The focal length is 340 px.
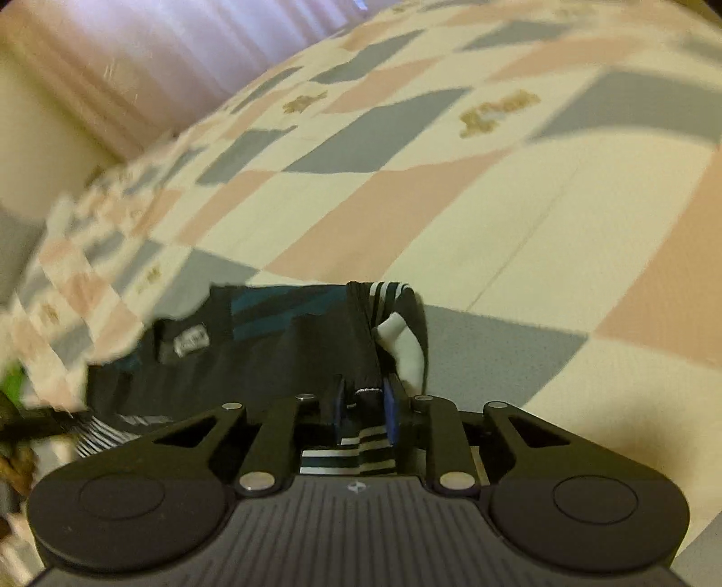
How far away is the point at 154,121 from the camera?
50.47 inches

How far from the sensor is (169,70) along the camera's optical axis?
106.6 cm

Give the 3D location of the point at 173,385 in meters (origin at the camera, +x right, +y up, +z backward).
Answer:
(-0.152, -0.062, -0.238)

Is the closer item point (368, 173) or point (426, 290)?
point (426, 290)

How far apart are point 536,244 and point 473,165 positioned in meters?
0.091

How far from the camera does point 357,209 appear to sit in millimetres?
271

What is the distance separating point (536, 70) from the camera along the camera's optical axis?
0.765 feet

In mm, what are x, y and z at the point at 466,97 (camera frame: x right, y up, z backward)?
(103, 206, -271)

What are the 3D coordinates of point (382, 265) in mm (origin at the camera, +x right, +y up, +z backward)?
(14, 28, -216)

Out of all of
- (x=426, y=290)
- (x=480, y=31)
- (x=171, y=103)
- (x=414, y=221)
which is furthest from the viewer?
(x=171, y=103)

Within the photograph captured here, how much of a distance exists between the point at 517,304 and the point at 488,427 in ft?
0.267

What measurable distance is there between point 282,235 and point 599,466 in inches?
11.77

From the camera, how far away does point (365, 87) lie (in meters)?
0.399

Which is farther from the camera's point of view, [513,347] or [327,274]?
[327,274]

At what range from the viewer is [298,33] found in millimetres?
1015

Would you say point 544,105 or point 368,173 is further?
point 368,173

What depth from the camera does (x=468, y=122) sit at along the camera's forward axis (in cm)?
24.6

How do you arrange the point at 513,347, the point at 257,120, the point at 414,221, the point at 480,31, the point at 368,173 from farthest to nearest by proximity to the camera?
the point at 257,120
the point at 480,31
the point at 368,173
the point at 414,221
the point at 513,347

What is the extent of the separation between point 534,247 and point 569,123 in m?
0.108

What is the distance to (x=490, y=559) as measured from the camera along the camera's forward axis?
38 mm

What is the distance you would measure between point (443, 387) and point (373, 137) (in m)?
0.271

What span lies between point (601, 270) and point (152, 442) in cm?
17.3

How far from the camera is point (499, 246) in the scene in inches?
6.43
